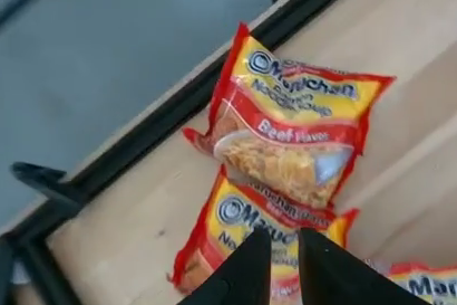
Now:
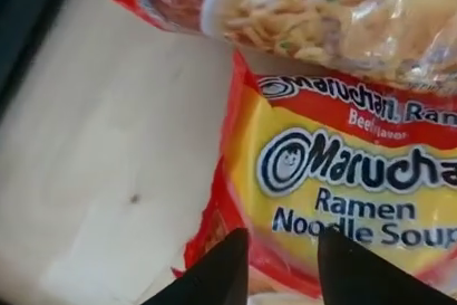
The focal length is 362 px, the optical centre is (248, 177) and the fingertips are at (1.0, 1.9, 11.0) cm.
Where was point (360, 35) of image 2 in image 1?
[271, 169]
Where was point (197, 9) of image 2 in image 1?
[213, 146]
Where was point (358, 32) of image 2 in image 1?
[271, 167]
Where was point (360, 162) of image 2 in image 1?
[271, 229]
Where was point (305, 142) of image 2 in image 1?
[241, 204]
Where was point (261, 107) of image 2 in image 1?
[225, 183]
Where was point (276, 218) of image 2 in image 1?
[221, 235]
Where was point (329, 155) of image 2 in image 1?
[253, 217]
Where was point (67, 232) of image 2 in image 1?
[120, 243]
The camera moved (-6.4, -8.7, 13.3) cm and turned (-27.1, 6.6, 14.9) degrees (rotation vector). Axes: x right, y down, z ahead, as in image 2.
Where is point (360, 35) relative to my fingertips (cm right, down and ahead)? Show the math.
Match in image 1: (271, 169)
Lens distortion: small
Without the rotation = (271, 169) rotated by (27.1, -6.6, -14.9) degrees = (201, -17)
Disparity in x = 201 - 360 = -159 px
Pixels from centre = 201 - 248 = -47 px
Depth = (focal length * move right - pixels from centre * move ahead) / disparity = (362 * (-6.4) - (-47) * 13.3) / (-159) = (-2316.8 - (-625.1)) / (-159) = -1691.7 / (-159) = 10.6 cm
Right of the camera = (x - centre x) * depth / focal length = (360 - 248) * 10.6 / 362 = 3.3 cm
Down from the camera = (y - centre y) * depth / focal length = (35 - 177) * 10.6 / 362 = -4.2 cm
Offset = (right, down, depth) - fingertips = (3.3, -4.2, 10.6) - (1.0, 1.9, 11.0) = (2.3, -6.1, -0.4) cm
Between the fingers? no
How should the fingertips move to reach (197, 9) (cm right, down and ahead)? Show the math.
Match in image 1: (213, 146)
Lens distortion: small
Without the rotation = (213, 146) rotated by (27.1, -6.6, -14.9) degrees = (127, -31)
Disparity in x = 127 - 197 = -70 px
Pixels from centre = 127 - 248 = -121 px
Depth = (focal length * move right - pixels from centre * move ahead) / disparity = (362 * (-6.4) - (-121) * 13.3) / (-70) = (-2316.8 - (-1609.3)) / (-70) = -707.5 / (-70) = 10.1 cm
Right of the camera = (x - centre x) * depth / focal length = (197 - 248) * 10.1 / 362 = -1.4 cm
Down from the camera = (y - centre y) * depth / focal length = (9 - 177) * 10.1 / 362 = -4.7 cm
Offset = (right, down, depth) - fingertips = (-1.4, -4.7, 10.1) - (1.0, 1.9, 11.0) = (-2.4, -6.6, -0.9) cm
Between the fingers? no
